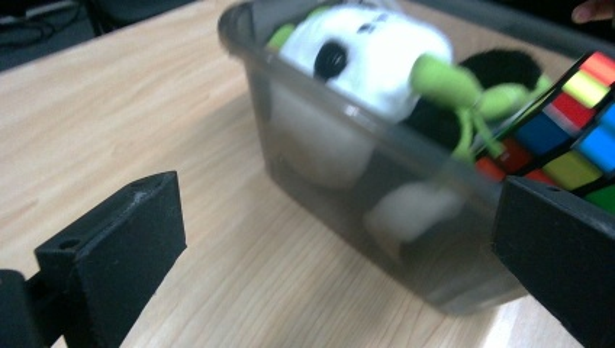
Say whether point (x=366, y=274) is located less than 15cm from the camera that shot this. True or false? False.
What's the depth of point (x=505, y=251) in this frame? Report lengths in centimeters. About 8.4cm from the camera.
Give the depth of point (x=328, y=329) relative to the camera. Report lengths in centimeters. 19.8cm or so.
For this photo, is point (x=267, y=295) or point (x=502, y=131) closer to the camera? Point (x=502, y=131) is closer to the camera.
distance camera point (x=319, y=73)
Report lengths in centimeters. Roughly 18.8cm from the viewpoint.
